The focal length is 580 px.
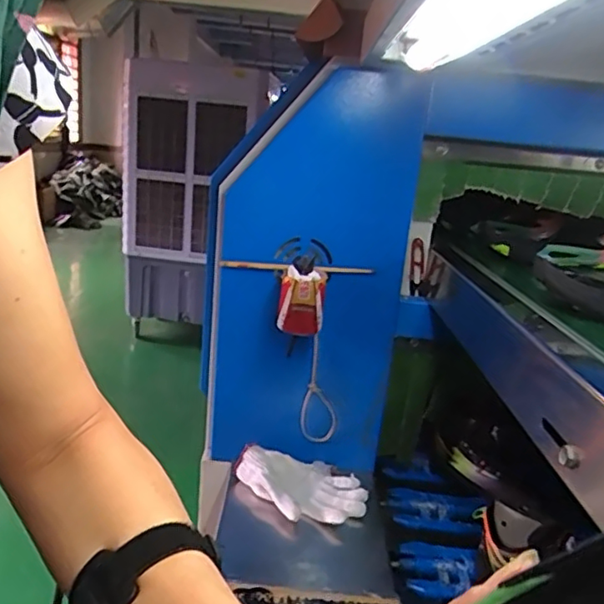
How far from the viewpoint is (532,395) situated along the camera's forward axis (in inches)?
19.47

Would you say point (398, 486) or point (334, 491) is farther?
point (398, 486)

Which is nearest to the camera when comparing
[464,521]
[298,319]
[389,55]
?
[389,55]

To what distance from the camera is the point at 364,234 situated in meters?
0.95

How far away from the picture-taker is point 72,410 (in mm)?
323

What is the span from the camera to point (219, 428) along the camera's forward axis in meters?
0.96

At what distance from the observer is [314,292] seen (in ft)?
2.69

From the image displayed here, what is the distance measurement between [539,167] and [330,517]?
1.976 feet

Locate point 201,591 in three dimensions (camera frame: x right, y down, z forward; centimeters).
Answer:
(-4.5, 12.8, 25.7)

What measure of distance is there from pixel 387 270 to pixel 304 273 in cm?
13.8

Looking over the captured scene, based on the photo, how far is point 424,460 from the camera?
104.4 cm

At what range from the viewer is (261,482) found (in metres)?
0.86

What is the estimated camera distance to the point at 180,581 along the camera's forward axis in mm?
261

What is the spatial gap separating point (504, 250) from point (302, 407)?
399 millimetres

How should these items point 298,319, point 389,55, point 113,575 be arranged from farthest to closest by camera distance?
point 298,319, point 389,55, point 113,575

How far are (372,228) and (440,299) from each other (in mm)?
164

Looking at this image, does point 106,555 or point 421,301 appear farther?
point 421,301

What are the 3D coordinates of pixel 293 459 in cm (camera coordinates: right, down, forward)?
(-1.4, 25.6, 94.0)

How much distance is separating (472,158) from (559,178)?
5.35 inches

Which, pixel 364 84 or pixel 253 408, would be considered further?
pixel 253 408

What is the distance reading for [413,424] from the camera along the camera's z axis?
992mm

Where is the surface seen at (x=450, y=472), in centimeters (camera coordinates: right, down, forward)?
(25.8, 29.8, 100.8)

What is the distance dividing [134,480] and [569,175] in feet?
2.62
